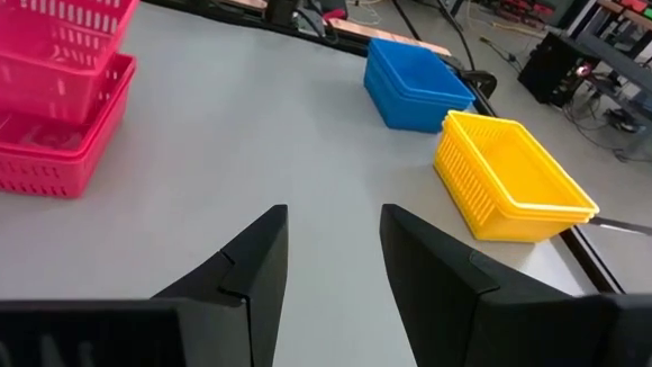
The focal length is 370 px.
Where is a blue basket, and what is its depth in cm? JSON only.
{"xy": [415, 113], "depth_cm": 49.1}
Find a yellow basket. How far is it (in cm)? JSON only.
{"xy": [540, 190], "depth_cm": 41.7}
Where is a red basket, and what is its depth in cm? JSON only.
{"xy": [23, 153], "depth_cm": 25.0}
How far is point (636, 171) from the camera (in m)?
2.572
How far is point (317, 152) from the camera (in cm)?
42.6
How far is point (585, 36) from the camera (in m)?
3.097
